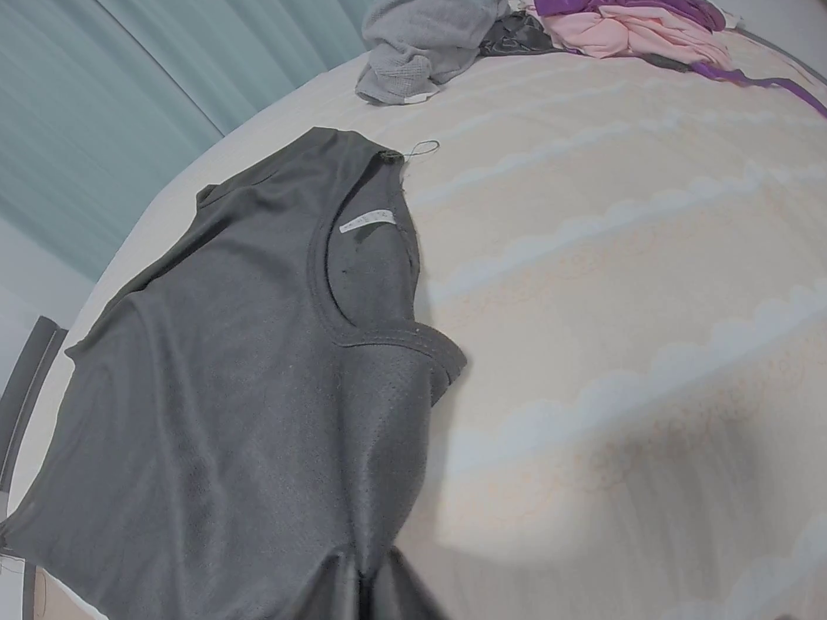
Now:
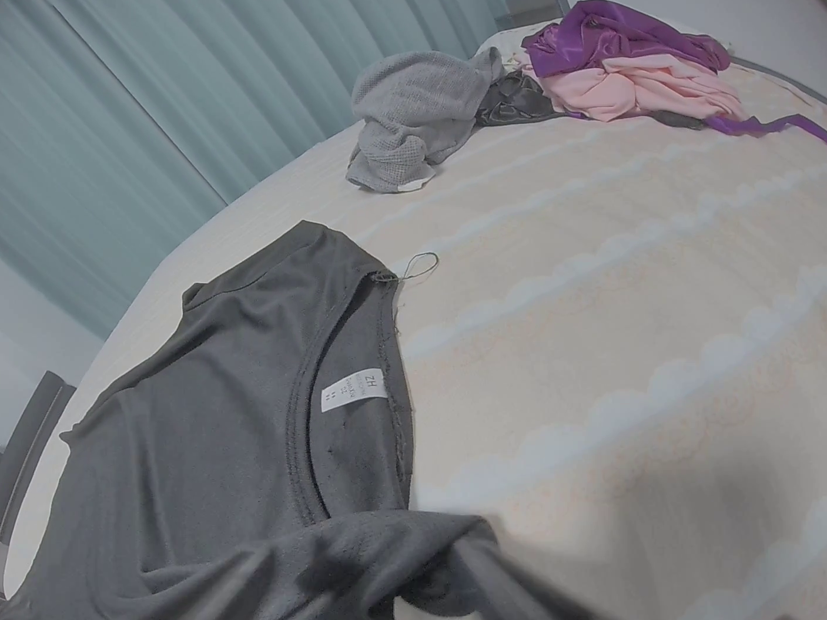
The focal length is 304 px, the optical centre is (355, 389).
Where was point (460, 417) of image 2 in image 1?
[456, 236]
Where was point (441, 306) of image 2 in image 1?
[441, 173]
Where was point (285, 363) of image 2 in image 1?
[303, 226]
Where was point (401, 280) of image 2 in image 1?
[407, 160]
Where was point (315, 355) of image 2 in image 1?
[331, 214]
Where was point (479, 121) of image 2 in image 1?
[483, 51]
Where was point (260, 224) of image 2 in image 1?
[266, 143]
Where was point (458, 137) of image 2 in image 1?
[462, 63]
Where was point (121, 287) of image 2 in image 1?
[116, 227]
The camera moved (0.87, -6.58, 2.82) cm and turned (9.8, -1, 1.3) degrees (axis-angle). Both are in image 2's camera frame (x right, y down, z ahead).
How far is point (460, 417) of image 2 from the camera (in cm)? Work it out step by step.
Match in image 1: (456, 236)
Lens distortion: too large to triangulate
Estimated depth: about 12.4 cm
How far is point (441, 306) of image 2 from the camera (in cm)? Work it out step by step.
Match in image 1: (441, 173)
Lens distortion: too large to triangulate
Estimated depth: about 16.3 cm
